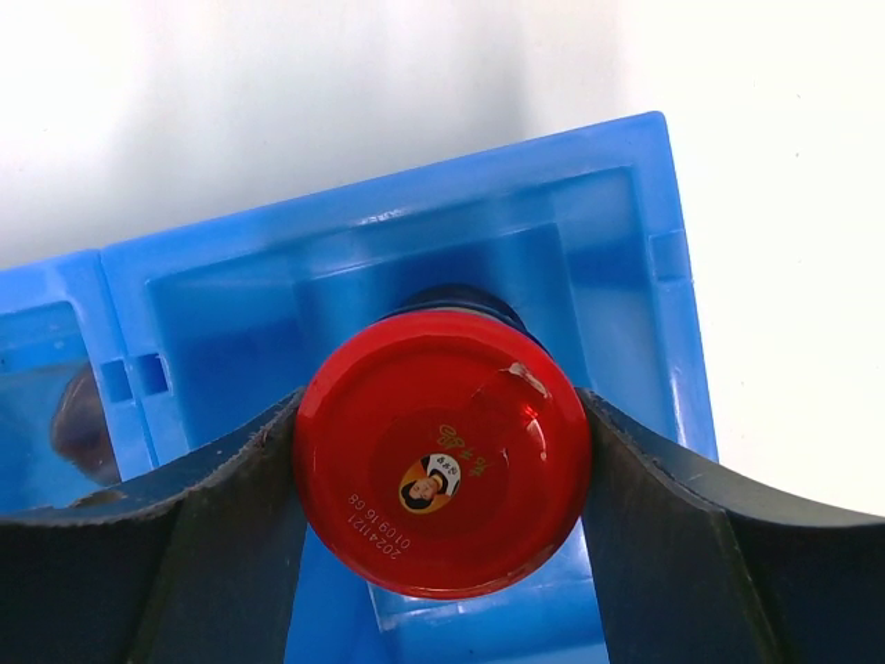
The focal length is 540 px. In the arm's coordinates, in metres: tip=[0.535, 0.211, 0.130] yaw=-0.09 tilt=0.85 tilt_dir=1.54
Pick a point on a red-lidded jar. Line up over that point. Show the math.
Red-lidded jar: pixel (440, 455)
Where the gripper would land: (444, 396)
Offset right in the picture ≈ 0.003 m
Offset up in the picture ≈ -0.006 m
Picture right, in the arm's axes = (cos(yaw), sin(yaw)) = (cos(-0.09), sin(-0.09)) = (0.996, -0.090)
Picture up, in the arm's axes = (-sin(yaw), cos(yaw)) = (0.090, 0.996)
Move = offset right × picture right + offset up × picture up = 0.003 × (0.996, -0.090) + (-0.006) × (0.090, 0.996) = (0.002, -0.006) m
Target = tip + move = (0.535, 0.211) + (0.002, -0.006) = (0.537, 0.205) m
Distance to move = √(0.002² + (-0.006)²) = 0.006 m
Lined up already (within 0.02 m)? 0.006 < 0.02, so yes
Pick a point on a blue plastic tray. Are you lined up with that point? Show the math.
Blue plastic tray: pixel (231, 305)
Where the gripper would land: (444, 396)
Offset right in the picture ≈ -0.078 m
Offset up in the picture ≈ 0.026 m
Picture right, in the arm's axes = (cos(yaw), sin(yaw)) = (cos(-0.09), sin(-0.09)) = (0.996, -0.090)
Picture up, in the arm's axes = (-sin(yaw), cos(yaw)) = (0.090, 0.996)
Move = offset right × picture right + offset up × picture up = -0.078 × (0.996, -0.090) + 0.026 × (0.090, 0.996) = (-0.075, 0.033) m
Target = tip + move = (0.535, 0.211) + (-0.075, 0.033) = (0.460, 0.244) m
Distance to move = √((-0.075)² + 0.033²) = 0.082 m
Lined up (within 0.02 m)? 0.082 ≥ 0.02, so no
